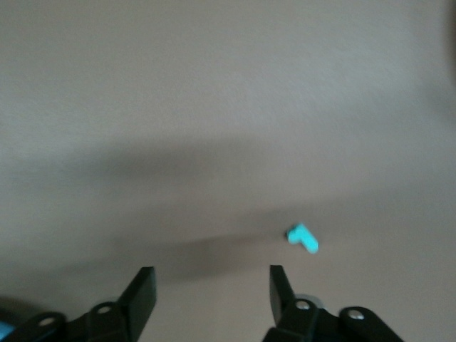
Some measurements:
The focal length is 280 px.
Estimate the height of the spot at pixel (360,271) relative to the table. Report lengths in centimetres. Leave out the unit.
0.0
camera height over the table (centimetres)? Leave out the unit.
21.9
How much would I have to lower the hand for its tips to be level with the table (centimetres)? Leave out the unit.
6.7
